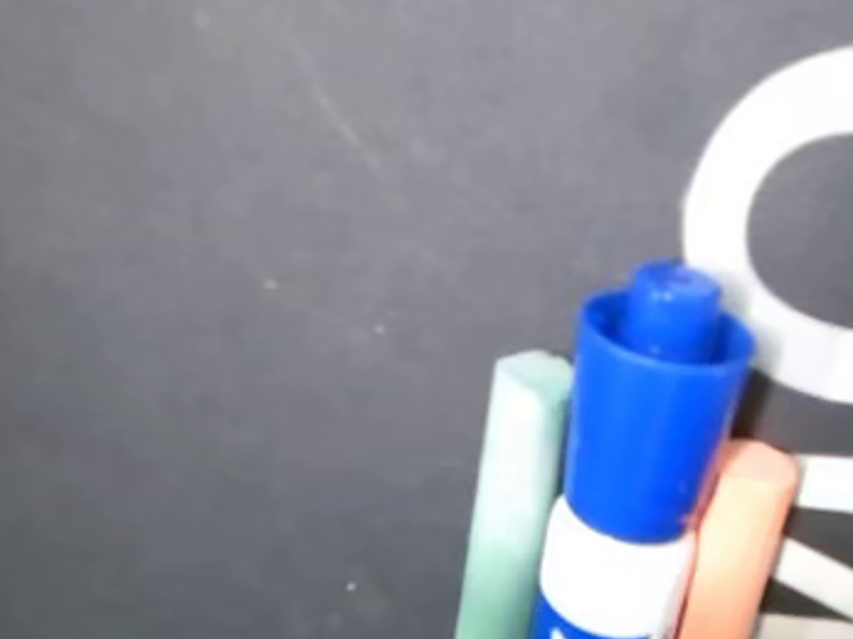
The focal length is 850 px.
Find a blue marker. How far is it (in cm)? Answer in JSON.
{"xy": [664, 358], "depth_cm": 8.4}
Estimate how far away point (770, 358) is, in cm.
9.5
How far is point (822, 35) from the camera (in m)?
0.082
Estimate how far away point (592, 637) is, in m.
0.095
